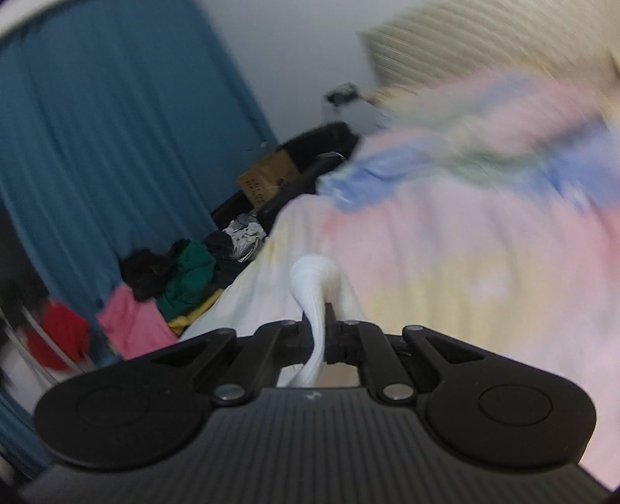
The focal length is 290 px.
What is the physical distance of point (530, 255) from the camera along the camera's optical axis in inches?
11.16

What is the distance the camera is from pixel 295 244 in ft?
1.77

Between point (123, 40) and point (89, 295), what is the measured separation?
1.43m

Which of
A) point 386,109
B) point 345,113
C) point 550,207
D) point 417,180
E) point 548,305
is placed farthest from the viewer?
point 345,113

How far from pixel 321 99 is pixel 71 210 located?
1444 millimetres

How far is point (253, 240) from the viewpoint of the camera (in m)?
1.11

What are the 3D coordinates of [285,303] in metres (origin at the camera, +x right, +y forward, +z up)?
(-0.047, 0.425, -0.088)

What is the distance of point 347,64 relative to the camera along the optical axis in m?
1.20

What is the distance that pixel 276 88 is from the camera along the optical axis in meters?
1.53

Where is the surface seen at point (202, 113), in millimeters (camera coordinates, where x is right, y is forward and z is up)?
(-657, 1447, 759)

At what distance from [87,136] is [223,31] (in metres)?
1.06

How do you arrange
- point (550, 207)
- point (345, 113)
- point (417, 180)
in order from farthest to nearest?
point (345, 113), point (417, 180), point (550, 207)

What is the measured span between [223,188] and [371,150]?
1.05 meters

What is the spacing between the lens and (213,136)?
1.51 m

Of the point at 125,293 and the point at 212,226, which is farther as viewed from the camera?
the point at 212,226

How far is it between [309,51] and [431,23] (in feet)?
2.26

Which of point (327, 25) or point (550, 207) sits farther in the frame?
point (327, 25)

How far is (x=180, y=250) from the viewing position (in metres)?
1.10

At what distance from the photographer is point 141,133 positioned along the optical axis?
4.077 ft

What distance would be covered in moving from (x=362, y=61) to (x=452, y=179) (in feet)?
3.27

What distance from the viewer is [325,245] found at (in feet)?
1.63

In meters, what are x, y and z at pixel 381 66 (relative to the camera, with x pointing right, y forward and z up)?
(0.268, 0.991, 0.725)
